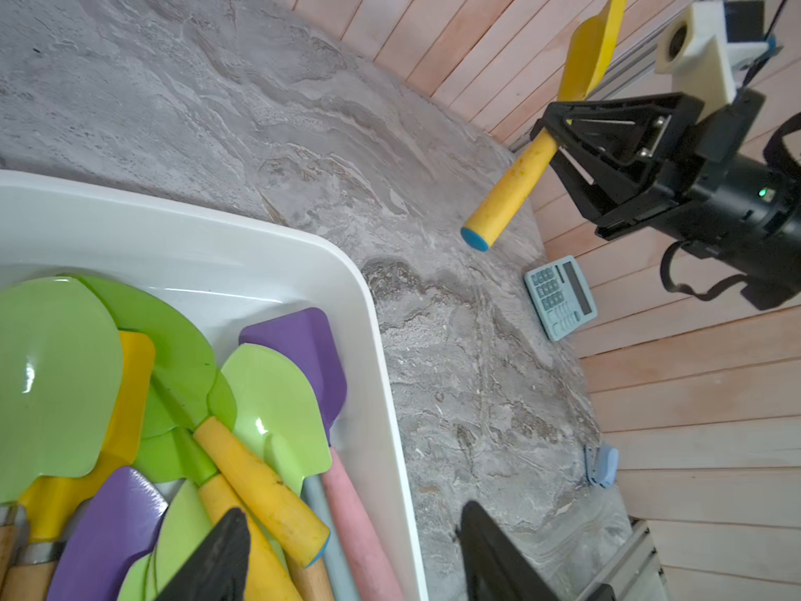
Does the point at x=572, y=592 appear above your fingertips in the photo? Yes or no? no
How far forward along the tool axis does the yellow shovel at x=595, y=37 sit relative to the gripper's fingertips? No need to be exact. 234 mm
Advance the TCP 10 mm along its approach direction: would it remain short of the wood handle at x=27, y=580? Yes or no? yes
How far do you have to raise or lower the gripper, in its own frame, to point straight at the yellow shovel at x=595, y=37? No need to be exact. 142 mm up
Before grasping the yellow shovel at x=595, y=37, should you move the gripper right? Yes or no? yes
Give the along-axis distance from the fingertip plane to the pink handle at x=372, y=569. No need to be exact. 66 mm
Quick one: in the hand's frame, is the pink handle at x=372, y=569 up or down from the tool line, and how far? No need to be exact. 136 mm down
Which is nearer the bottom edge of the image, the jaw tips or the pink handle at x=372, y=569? the pink handle at x=372, y=569
